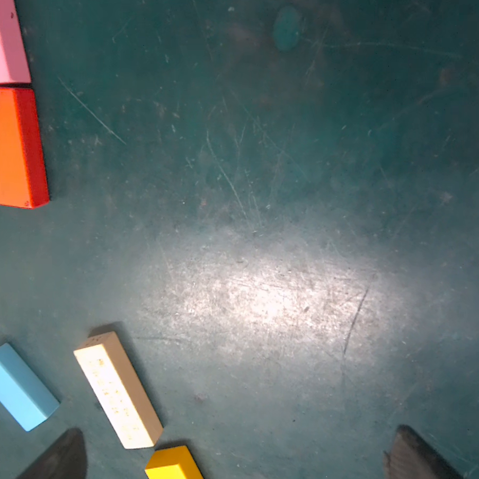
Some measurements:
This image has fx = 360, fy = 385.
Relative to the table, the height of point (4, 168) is 15 mm.
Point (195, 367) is 0 mm above the table.
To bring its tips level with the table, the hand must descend 106 mm.
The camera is 175 mm above the table.
